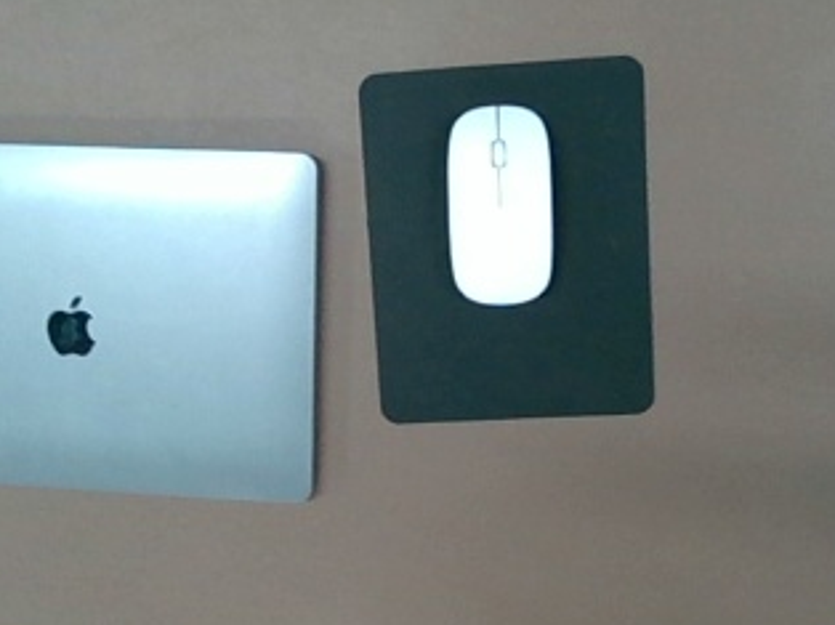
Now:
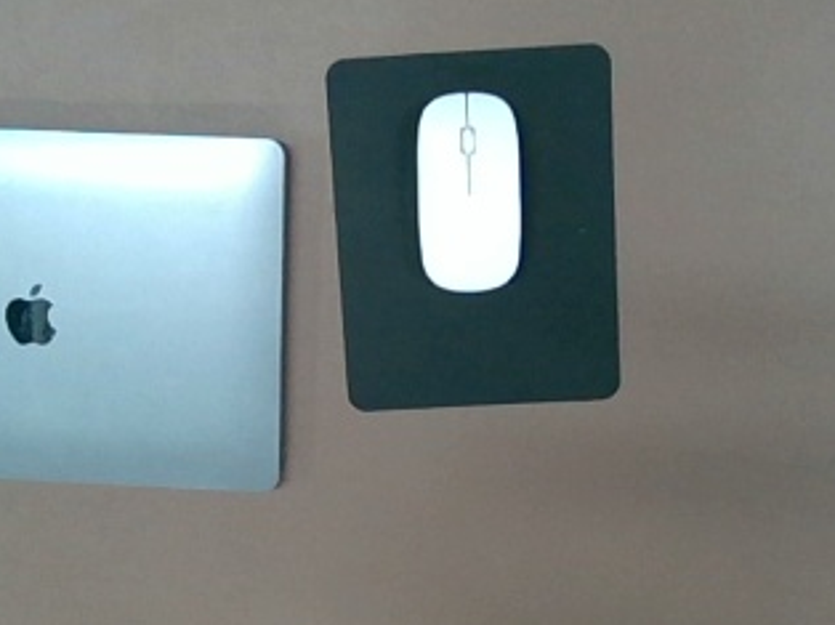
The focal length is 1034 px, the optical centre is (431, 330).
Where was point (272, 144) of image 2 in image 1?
[305, 159]
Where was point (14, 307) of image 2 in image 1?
[55, 319]
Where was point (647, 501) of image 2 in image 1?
[682, 517]
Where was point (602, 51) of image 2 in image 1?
[634, 63]
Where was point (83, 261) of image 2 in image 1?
[122, 274]
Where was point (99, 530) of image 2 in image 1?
[137, 538]
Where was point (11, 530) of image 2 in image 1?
[53, 537]
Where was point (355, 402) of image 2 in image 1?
[387, 415]
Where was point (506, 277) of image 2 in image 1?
[538, 291]
